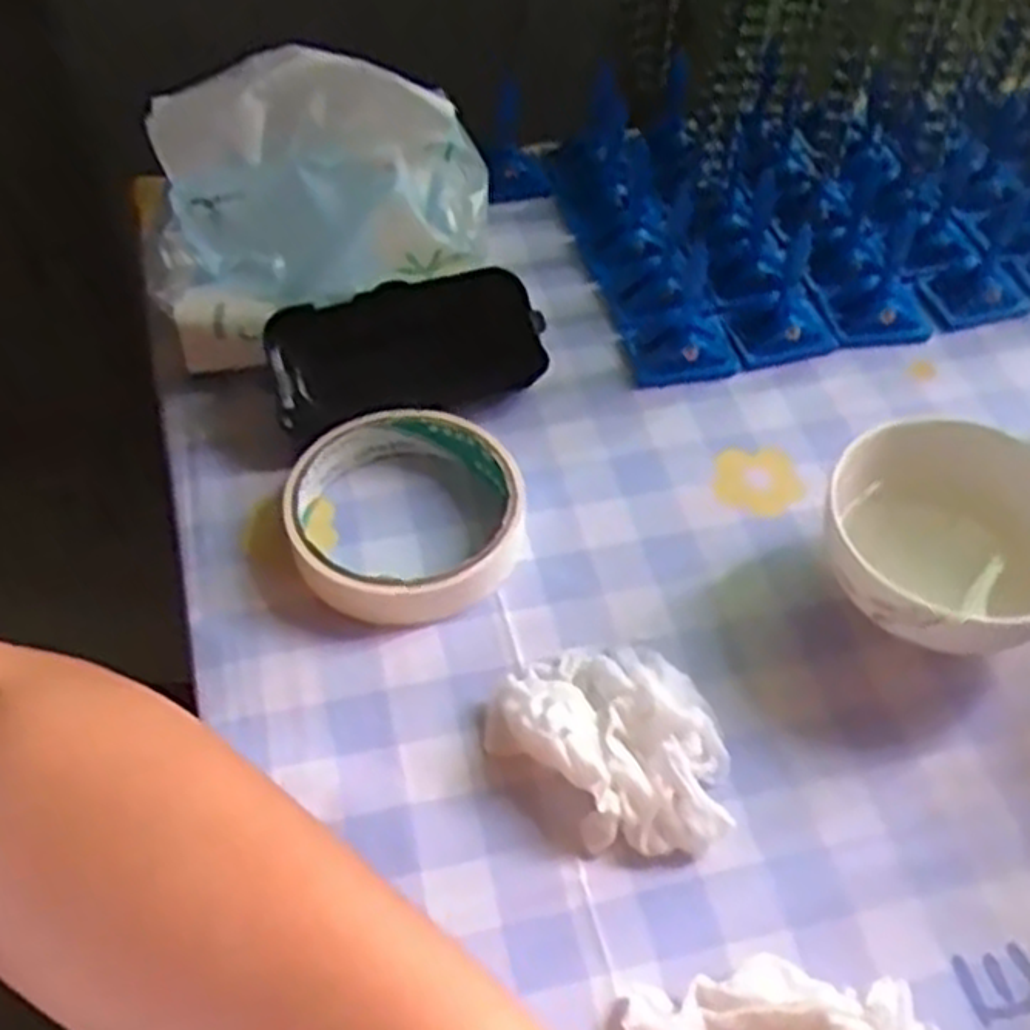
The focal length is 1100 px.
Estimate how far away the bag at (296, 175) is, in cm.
46.7
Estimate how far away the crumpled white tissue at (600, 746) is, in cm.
35.6
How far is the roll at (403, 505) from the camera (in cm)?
41.2
